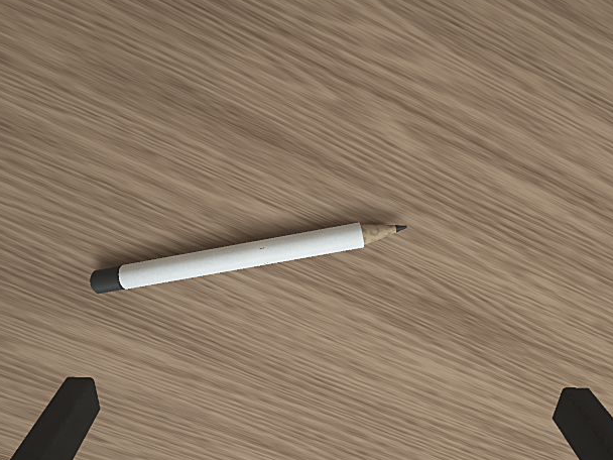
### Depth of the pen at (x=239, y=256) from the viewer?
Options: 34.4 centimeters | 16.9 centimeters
16.9 centimeters

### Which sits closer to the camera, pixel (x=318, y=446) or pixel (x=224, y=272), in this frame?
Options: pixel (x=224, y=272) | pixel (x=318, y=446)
pixel (x=224, y=272)

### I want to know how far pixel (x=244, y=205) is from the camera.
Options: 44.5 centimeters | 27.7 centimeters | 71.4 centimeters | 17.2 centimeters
17.2 centimeters

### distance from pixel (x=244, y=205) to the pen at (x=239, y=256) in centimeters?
2.1 centimeters

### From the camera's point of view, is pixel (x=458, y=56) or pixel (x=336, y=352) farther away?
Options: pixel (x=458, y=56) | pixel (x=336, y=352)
pixel (x=336, y=352)

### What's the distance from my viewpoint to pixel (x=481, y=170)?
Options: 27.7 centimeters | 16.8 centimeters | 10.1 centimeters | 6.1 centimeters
16.8 centimeters

